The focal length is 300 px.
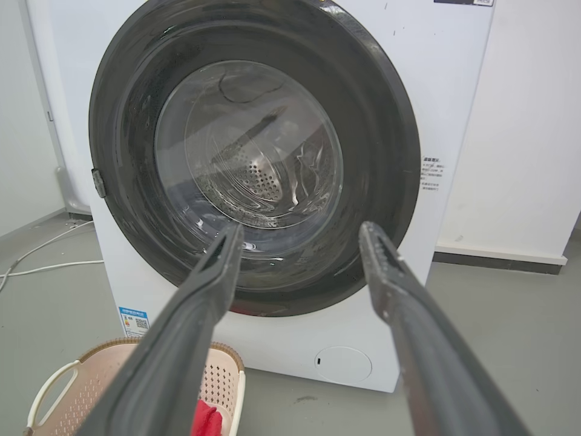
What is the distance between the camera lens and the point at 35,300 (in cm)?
92.9

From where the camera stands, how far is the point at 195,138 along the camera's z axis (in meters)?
0.503

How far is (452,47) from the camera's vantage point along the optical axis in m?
0.358

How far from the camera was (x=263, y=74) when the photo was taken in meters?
0.415

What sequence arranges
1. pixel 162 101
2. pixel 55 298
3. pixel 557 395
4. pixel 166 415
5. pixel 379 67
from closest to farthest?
pixel 166 415 → pixel 379 67 → pixel 162 101 → pixel 557 395 → pixel 55 298

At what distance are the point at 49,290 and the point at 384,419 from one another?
1077 millimetres

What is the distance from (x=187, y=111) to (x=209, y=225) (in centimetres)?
19.9

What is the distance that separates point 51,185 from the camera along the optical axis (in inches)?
50.30

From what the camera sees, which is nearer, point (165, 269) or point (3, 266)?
point (165, 269)

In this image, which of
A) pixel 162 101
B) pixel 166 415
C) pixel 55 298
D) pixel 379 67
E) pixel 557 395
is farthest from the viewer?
pixel 55 298

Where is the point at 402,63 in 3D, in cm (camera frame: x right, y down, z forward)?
(14.4, -19.9, 37.6)

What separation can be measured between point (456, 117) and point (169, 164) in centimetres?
44.8

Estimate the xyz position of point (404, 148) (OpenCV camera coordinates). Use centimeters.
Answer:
(14.1, -8.7, 36.6)

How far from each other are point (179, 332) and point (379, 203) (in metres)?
0.371

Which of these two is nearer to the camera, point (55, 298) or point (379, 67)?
point (379, 67)

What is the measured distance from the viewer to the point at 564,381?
691 millimetres

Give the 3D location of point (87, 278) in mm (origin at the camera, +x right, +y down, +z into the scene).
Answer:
(-711, 211, 1041)

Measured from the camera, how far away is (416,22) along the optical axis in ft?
1.167

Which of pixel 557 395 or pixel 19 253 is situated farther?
pixel 19 253

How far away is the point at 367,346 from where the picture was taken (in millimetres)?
599

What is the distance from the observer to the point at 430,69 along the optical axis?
372mm

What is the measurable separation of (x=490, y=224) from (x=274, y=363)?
34.62 inches

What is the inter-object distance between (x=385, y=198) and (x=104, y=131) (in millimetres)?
439
